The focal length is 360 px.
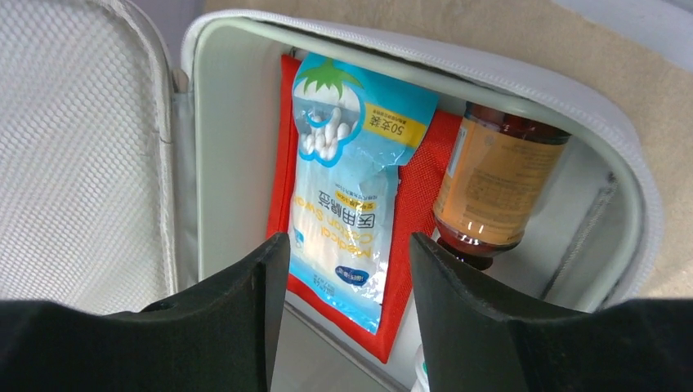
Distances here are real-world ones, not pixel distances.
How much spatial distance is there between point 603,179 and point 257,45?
201 millimetres

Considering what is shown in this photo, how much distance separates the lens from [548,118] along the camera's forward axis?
10.5 centimetres

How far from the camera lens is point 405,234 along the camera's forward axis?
0.21 meters

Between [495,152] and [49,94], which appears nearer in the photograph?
[495,152]

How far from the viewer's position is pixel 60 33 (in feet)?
0.54

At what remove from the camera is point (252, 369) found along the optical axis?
9.3 cm

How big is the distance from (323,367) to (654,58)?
0.919 ft

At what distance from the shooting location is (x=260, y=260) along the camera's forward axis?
106 millimetres

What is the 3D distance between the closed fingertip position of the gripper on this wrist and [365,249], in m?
0.07

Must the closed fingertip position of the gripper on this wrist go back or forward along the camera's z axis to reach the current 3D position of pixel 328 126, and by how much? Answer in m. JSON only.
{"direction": "forward", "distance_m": 0.053}

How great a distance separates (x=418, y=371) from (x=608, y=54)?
8.12 inches

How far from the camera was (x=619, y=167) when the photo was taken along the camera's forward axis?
0.316ft

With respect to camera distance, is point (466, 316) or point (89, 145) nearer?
point (466, 316)

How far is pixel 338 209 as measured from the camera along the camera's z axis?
0.712 ft

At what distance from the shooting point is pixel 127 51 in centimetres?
17.5

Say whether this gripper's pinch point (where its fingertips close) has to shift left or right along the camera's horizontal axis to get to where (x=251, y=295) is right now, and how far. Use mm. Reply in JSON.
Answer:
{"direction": "left", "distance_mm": 25}

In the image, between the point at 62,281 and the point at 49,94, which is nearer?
the point at 49,94

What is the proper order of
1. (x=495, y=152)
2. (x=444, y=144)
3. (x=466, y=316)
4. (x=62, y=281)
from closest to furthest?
1. (x=466, y=316)
2. (x=495, y=152)
3. (x=444, y=144)
4. (x=62, y=281)

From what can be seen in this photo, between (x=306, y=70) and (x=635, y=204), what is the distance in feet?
0.57

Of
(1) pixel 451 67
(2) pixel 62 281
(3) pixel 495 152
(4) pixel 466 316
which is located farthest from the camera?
(2) pixel 62 281

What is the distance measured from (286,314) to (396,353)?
111 millimetres

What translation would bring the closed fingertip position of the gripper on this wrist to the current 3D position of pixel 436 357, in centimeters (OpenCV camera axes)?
(2.6, 3.0, -4.7)

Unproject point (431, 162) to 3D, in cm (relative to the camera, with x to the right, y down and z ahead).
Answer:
(4.1, -2.0, 18.3)

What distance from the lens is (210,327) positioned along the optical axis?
66 mm

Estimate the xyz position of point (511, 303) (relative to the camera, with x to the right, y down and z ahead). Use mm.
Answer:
(33, 21, 74)

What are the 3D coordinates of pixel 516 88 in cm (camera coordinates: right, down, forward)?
(4.8, -3.3, 10.4)

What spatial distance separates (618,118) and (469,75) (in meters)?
0.08
